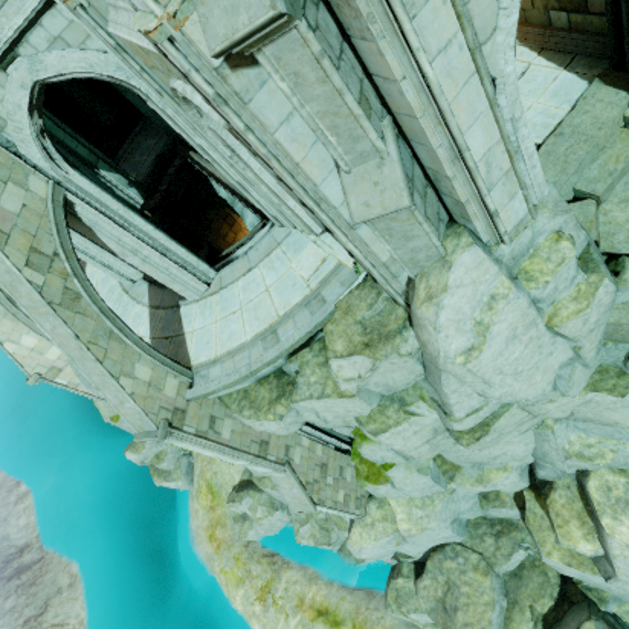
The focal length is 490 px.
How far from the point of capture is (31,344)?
1522 centimetres

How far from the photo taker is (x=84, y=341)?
10042 millimetres

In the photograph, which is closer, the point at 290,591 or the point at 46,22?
the point at 46,22

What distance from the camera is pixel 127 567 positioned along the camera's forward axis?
34.0m

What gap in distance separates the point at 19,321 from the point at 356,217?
12571 mm

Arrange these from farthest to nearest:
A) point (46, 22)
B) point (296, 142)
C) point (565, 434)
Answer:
point (565, 434), point (46, 22), point (296, 142)

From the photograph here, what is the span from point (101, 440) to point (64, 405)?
853cm

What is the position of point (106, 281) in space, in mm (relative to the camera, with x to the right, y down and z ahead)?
(-7174, -1067, 17006)

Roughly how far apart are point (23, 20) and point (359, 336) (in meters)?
7.75

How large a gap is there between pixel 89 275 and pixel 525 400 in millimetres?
15539

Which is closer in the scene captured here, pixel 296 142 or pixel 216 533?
pixel 296 142

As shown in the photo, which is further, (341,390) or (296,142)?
(341,390)

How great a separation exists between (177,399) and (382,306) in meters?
5.48

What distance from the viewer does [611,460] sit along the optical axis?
450 inches

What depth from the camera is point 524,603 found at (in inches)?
596

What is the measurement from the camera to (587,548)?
12529 millimetres

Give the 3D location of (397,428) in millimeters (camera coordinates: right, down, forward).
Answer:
(1902, 2623, 10954)

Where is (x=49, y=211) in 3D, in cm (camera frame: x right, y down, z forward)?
(-528, -202, 997)

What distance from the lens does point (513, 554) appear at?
1570cm

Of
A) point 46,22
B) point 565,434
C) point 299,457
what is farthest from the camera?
point 299,457

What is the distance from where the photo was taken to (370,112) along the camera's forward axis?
18.4 feet

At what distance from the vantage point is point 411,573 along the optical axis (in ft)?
57.7

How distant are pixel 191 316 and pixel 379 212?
332 inches
